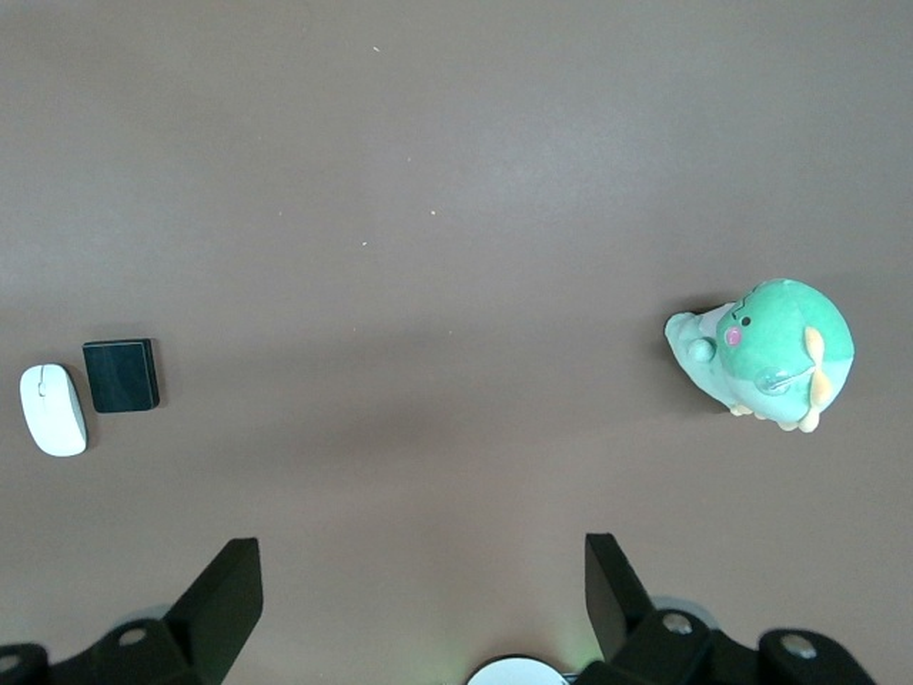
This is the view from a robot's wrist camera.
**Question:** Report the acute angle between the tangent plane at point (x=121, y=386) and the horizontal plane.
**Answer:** 1°

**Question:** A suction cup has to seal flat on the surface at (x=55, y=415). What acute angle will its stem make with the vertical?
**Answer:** 9°

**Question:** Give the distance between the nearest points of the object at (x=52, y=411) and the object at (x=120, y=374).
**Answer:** 0.017 metres

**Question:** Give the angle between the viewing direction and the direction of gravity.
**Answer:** 11°

